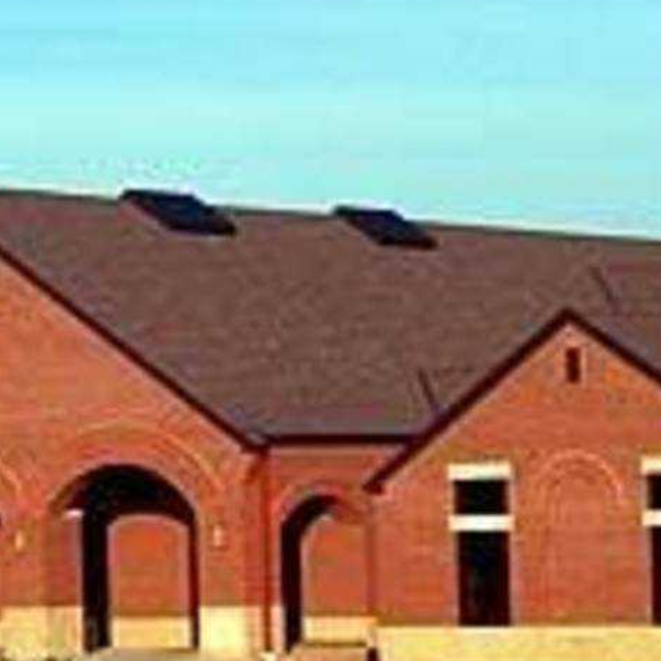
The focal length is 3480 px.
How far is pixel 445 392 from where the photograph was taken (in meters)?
66.2

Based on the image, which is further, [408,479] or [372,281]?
[372,281]

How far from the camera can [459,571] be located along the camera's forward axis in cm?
5648

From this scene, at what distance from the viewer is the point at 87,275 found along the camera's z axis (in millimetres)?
65501

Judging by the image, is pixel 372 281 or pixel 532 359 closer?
pixel 532 359

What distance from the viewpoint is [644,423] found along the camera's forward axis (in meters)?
54.4

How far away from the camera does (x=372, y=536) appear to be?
58.2m

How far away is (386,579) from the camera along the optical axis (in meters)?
57.5

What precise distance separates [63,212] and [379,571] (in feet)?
44.6

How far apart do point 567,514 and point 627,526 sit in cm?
111

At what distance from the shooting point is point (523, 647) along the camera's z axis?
55.5 m

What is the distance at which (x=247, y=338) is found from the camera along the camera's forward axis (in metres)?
65.5

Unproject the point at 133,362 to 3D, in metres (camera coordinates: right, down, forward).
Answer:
(-3.57, 0.58, 63.08)

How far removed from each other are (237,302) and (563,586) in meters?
13.7

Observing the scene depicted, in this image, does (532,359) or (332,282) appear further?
(332,282)

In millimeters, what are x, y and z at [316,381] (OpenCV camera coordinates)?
(-253, 944, 65006)

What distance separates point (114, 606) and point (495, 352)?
9320 millimetres

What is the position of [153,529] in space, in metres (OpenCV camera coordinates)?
(-3.36, 3.76, 65.97)

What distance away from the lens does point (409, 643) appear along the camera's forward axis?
57287 mm

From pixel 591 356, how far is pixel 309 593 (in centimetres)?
1125

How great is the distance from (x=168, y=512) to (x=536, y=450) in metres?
12.2
